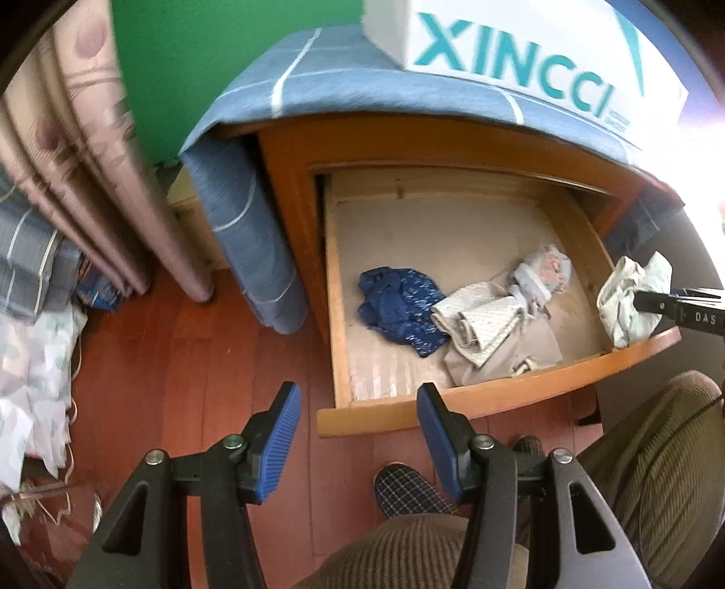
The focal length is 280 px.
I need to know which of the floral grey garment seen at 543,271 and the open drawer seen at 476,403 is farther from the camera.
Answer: The floral grey garment is further away.
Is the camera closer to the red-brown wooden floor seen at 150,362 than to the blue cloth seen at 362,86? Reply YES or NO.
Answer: NO
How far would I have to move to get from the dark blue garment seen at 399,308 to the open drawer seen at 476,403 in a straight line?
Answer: The distance is about 5.5 inches.
